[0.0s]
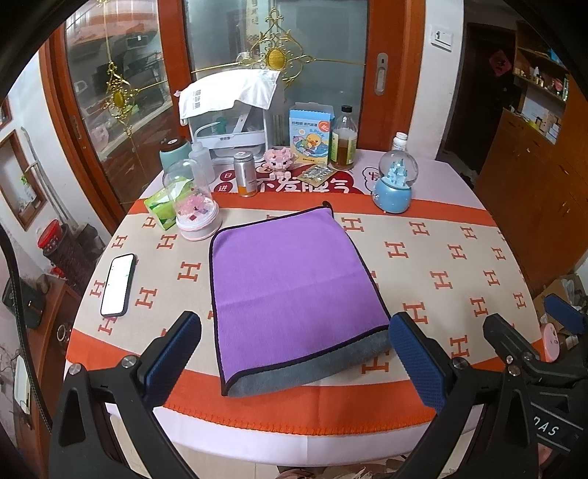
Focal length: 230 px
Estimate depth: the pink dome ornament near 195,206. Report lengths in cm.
44.6

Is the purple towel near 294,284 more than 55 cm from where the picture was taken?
no

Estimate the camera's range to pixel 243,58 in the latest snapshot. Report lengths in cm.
54.8

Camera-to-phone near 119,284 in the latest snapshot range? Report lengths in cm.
39.1

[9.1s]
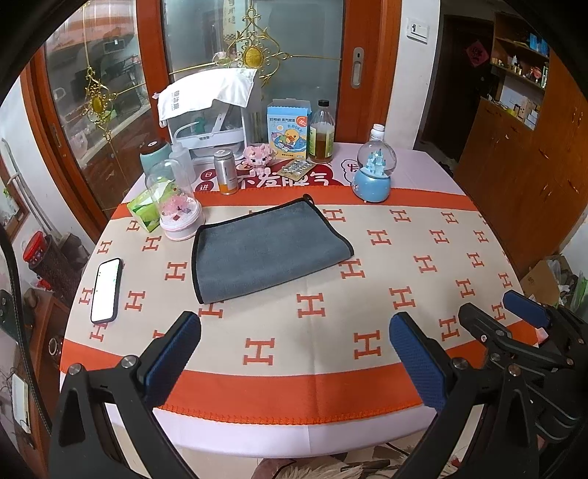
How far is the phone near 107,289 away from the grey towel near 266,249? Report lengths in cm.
37.5

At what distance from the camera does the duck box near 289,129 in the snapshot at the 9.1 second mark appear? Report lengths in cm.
60.9

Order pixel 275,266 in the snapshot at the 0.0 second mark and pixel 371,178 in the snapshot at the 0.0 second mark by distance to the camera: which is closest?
pixel 275,266 in the snapshot at the 0.0 second mark

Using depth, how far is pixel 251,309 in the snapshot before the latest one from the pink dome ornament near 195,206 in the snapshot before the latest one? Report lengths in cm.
24.9

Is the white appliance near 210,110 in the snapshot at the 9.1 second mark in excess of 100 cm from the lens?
no

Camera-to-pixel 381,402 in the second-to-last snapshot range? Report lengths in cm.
26.8

